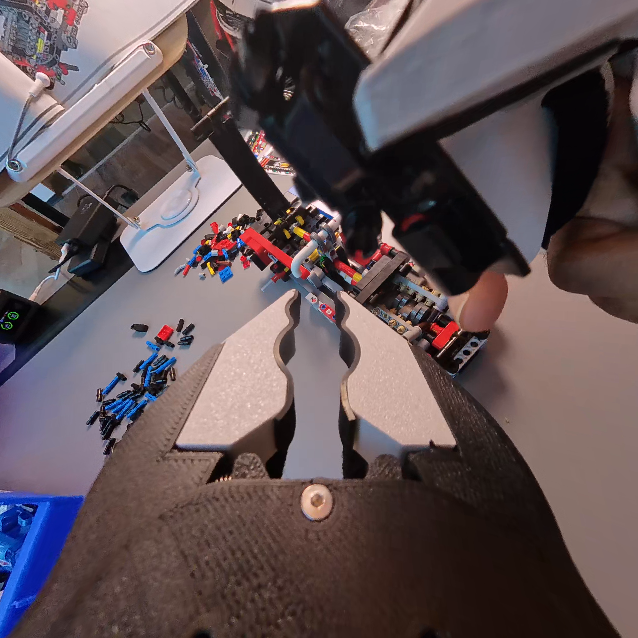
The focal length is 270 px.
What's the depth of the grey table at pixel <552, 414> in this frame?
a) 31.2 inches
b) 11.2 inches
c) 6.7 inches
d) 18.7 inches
c
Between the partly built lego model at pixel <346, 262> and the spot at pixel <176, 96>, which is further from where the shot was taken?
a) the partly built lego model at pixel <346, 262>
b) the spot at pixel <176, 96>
b
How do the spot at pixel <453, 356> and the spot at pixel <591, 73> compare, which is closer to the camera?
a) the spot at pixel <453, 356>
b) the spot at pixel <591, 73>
b
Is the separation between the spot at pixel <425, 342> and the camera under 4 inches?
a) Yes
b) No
b
